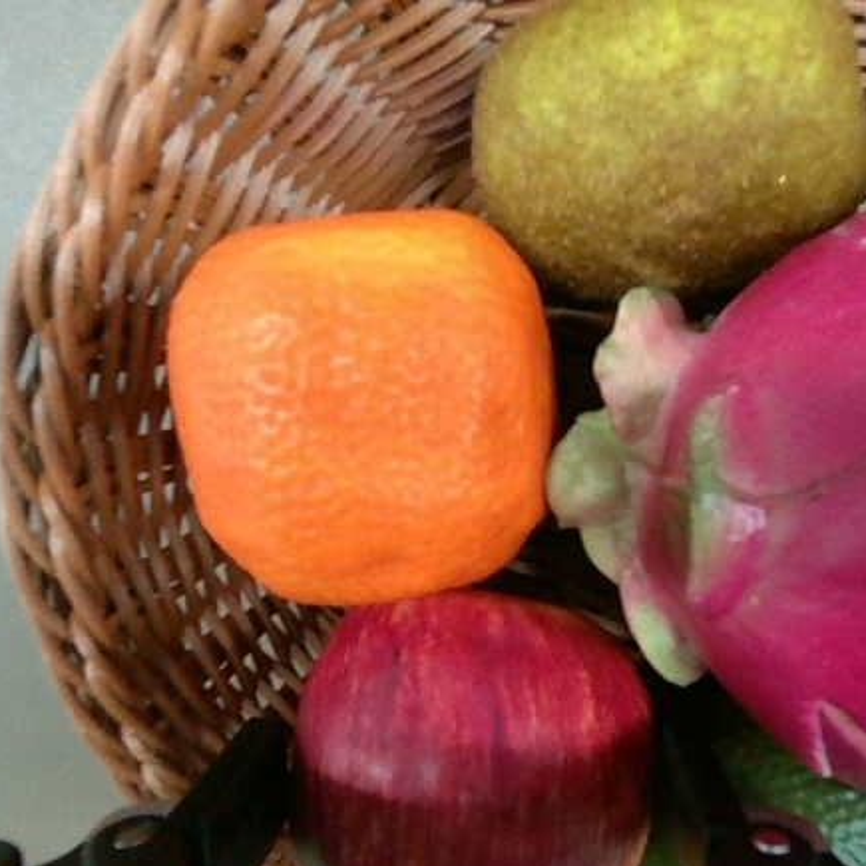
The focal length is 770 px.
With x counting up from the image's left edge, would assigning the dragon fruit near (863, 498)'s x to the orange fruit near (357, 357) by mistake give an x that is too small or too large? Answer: too large
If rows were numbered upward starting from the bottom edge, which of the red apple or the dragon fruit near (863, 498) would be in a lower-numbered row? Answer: the red apple
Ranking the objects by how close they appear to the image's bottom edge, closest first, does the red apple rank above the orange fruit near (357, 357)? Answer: yes
